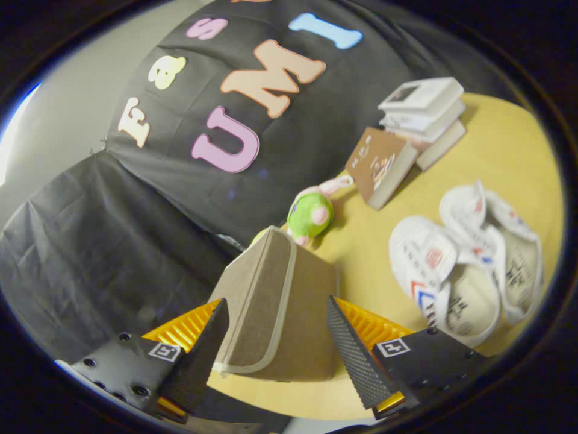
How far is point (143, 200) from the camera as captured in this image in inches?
33.22

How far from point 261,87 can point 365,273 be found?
0.820 m

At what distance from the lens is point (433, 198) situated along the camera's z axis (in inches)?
11.36

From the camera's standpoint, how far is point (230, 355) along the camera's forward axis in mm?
141

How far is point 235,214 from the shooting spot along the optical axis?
993 mm

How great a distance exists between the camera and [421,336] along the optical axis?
61 millimetres

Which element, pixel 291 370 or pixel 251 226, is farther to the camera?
pixel 251 226

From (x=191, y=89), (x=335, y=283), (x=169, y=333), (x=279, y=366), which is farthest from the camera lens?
(x=191, y=89)

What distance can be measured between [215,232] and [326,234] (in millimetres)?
718

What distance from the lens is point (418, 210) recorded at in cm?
30.9

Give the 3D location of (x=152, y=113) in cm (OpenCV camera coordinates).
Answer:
(-68.9, -62.4, 69.3)

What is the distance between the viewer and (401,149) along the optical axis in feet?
1.079

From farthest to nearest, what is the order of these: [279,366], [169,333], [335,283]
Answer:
[335,283] → [279,366] → [169,333]

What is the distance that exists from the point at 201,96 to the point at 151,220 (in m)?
0.726

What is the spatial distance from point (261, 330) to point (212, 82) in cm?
96.9

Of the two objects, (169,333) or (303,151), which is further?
(303,151)

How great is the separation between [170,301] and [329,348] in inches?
29.58

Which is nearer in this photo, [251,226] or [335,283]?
[335,283]

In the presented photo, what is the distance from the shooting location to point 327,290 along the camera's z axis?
30.8 cm

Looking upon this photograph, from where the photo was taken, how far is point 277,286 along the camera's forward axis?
0.809 feet

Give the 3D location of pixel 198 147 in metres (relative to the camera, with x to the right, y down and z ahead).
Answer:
(-0.421, -0.378, 0.812)

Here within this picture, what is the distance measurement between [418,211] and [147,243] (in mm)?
1008

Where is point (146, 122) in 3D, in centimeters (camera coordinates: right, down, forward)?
(-74.2, -58.7, 72.1)
